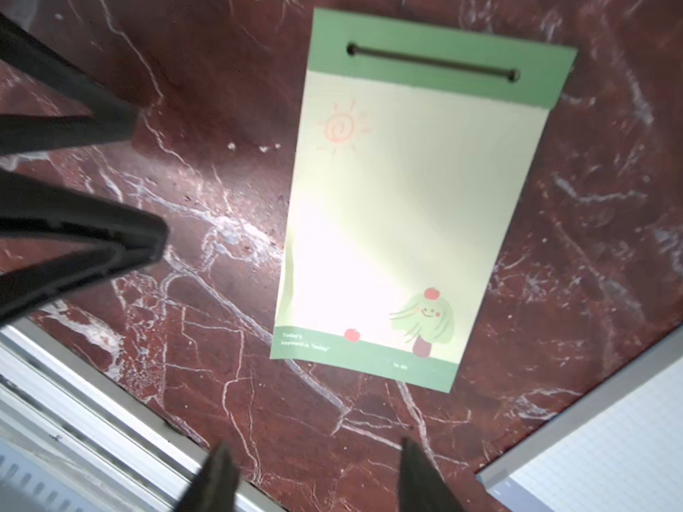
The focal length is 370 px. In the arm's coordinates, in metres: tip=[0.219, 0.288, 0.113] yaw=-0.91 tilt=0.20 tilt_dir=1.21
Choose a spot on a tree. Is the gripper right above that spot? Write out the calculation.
Tree: pixel (425, 321)
Spot straight below the gripper: (335, 306)
Gap right in the picture ≈ 0.043 m
Gap up in the picture ≈ -0.005 m
Picture right, in the arm's axes = (cos(yaw), sin(yaw)) = (cos(-0.91), sin(-0.91)) = (0.614, -0.790)
Picture up, in the arm's axes = (-sin(yaw), cos(yaw)) = (0.790, 0.614)
Move = gap right × picture right + gap up × picture up = 0.043 × (0.614, -0.790) + (-0.005) × (0.790, 0.614) = (0.022, -0.037) m
New position = tip + move = (0.219, 0.288) + (0.022, -0.037) = (0.241, 0.251) m
Distance to move = √(0.022² + (-0.037)²) = 0.043 m
Lined up (within 0.02 m)? 0.043 ≥ 0.02, so no
